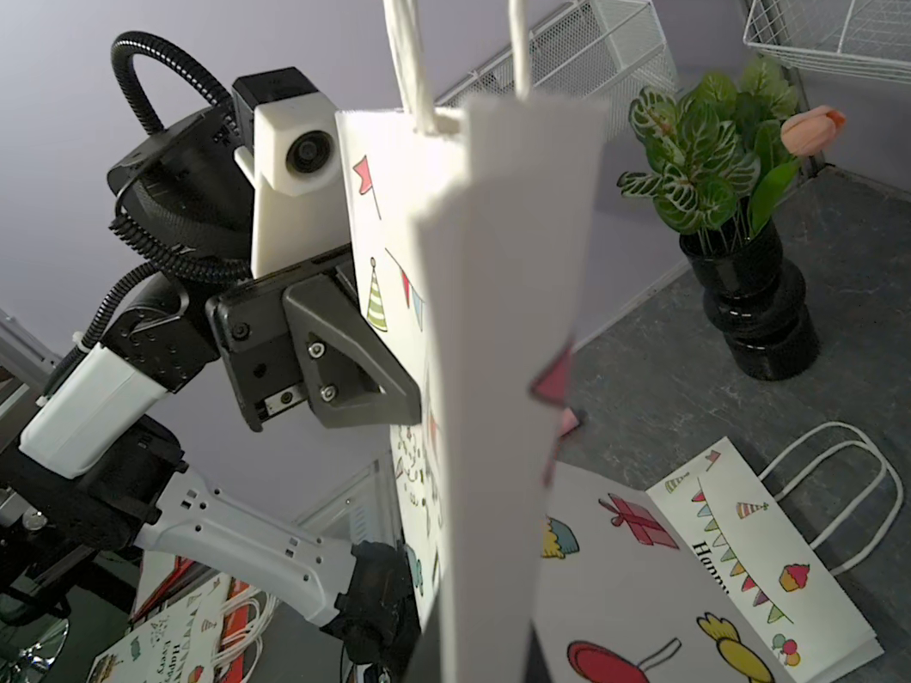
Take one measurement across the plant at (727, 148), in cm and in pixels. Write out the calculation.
Real size ≈ 15.6 cm
Edges: (643, 90), (786, 190)
Size in the image = √((786 - 643)² + (190 - 90)²) = 174 px
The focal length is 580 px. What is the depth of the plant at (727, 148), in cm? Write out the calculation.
Depth = focal length · real size / size in the image = 580 · 15.6 / 174 = 52.0 cm
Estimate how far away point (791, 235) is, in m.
0.780
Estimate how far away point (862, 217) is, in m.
0.733
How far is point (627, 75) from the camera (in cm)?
60.9
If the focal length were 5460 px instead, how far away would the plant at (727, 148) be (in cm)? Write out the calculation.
Depth = focal length · real size / size in the image = 5460 · 15.6 / 174 = 489.5 cm
